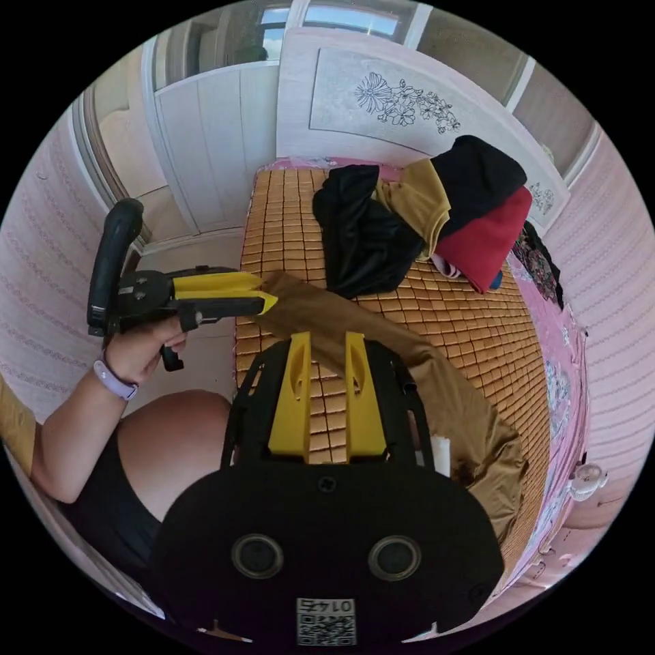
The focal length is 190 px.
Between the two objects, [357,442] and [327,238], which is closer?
[357,442]

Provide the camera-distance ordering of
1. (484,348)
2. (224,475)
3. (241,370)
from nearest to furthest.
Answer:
(224,475)
(241,370)
(484,348)

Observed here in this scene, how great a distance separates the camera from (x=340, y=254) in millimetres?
321

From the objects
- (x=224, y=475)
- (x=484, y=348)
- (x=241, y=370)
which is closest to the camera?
(x=224, y=475)

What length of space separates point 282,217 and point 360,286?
238 mm

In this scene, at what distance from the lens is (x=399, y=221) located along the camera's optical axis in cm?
32.3

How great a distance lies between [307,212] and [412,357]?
1.214ft

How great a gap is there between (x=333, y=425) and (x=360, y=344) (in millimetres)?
186

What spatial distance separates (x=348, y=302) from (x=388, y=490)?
276 millimetres

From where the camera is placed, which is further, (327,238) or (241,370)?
(327,238)

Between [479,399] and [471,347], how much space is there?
0.341ft

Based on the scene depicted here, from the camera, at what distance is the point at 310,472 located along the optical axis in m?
0.047

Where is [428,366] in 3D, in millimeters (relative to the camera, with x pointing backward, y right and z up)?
(-283, 159, -53)

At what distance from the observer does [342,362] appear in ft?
0.895

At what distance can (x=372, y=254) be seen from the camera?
0.317m

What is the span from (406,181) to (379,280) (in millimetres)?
234

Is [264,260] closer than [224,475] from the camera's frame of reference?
No

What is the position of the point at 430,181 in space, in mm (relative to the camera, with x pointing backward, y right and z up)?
(-247, 181, 272)

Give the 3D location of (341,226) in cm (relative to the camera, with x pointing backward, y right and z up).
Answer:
(-33.0, 2.3, 20.3)

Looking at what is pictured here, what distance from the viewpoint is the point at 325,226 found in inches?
13.82

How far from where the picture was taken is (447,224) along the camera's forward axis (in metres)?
0.272

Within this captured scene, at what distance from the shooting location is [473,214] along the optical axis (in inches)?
9.49

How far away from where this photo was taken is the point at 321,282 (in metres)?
0.315
